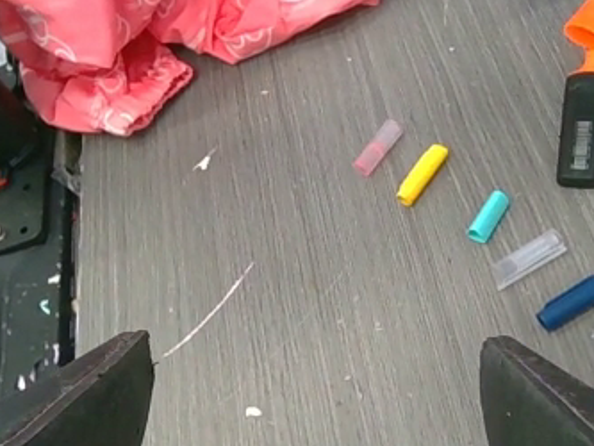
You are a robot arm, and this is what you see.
1. Ranking the spot at pixel [186, 31] and the spot at pixel [380, 197] by distance from the camera, which comes out farther? Answer in a sentence.
The spot at pixel [186, 31] is further away.
2. Ranking the spot at pixel [329, 277] and the spot at pixel [161, 179] by distance from the camera, which comes out farther? Answer in a sentence.
The spot at pixel [161, 179] is further away.
3. Please tell me the depth of the spot at pixel [229, 313] as seen from the camera. Answer in centimeters. Tell me briefly.
About 43.0 cm.
